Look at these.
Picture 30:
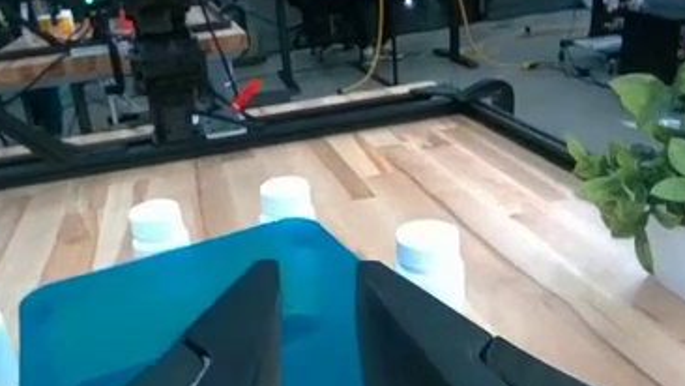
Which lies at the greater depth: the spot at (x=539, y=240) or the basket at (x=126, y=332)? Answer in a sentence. The spot at (x=539, y=240) is deeper.
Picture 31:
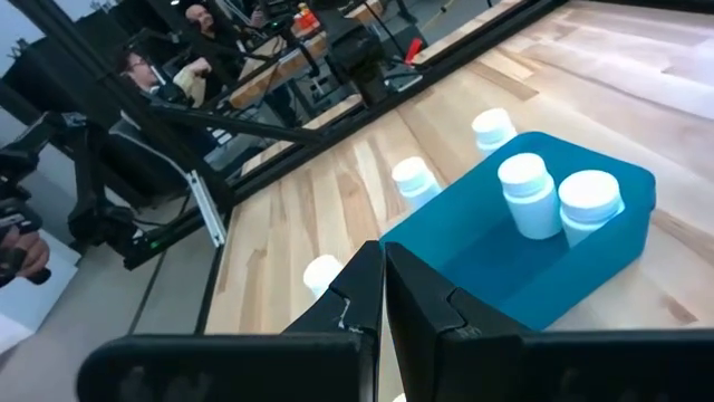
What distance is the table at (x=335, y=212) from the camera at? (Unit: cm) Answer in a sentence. The table at (x=335, y=212) sits about 52.8 cm away.
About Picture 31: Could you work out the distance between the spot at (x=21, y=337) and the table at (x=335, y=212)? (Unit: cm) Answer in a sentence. I'd say 398.3 cm.
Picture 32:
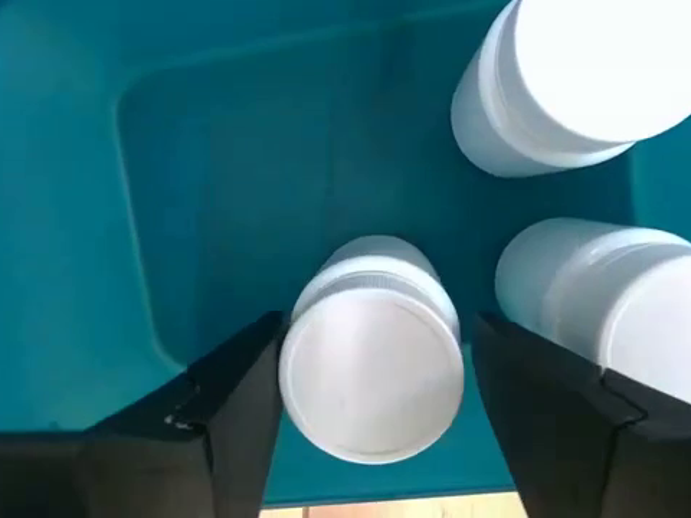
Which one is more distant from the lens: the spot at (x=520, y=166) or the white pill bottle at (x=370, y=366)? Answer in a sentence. The farther one is the spot at (x=520, y=166).
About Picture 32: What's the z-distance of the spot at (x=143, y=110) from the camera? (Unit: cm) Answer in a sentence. The depth is 16.1 cm.
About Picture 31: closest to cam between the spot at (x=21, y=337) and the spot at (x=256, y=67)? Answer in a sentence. The spot at (x=256, y=67) is nearer the lens.
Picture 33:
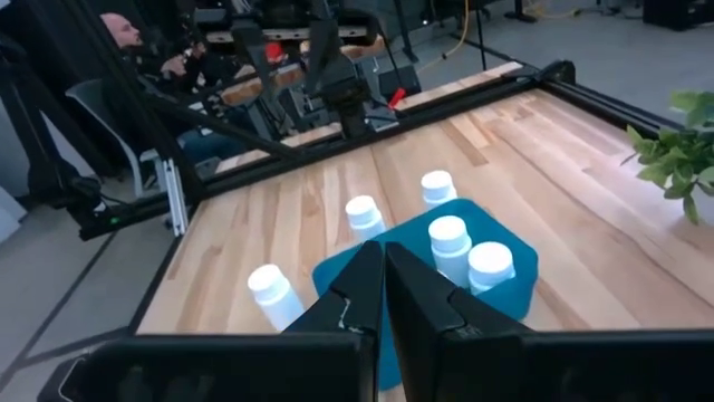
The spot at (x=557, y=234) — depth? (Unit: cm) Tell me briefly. Close to 39.8 cm.
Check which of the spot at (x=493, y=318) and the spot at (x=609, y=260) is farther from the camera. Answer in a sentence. The spot at (x=609, y=260) is deeper.
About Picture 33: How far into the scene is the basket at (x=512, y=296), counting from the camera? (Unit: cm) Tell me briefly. About 30.2 cm from the camera.
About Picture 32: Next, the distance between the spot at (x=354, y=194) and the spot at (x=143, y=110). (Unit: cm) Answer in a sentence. I get 7.9 cm.
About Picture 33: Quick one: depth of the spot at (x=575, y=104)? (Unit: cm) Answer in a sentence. It's roughly 60.9 cm from the lens.
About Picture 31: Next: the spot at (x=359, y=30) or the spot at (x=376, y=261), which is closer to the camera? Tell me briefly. The spot at (x=376, y=261), by the look of it.
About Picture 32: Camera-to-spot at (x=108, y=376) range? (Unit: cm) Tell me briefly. Roughly 14.5 cm from the viewpoint.
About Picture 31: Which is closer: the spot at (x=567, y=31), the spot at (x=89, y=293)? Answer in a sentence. The spot at (x=567, y=31) is in front.
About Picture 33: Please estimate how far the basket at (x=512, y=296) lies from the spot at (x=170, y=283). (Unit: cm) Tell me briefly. approx 48.7 cm
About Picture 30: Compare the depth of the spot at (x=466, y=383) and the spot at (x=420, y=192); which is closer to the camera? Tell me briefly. Should be the spot at (x=466, y=383).
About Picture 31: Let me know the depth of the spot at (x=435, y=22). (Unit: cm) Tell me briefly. Around 336.5 cm.
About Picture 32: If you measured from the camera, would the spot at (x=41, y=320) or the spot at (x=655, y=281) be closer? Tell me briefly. Going with the spot at (x=655, y=281).
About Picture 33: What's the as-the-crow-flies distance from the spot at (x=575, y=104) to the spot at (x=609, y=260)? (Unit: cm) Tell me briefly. About 36.0 cm.
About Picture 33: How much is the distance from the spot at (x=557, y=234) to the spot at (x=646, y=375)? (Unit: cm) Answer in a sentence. They're about 41.2 cm apart.
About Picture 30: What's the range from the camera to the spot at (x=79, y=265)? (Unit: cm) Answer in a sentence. It's roughly 50.3 cm from the lens.
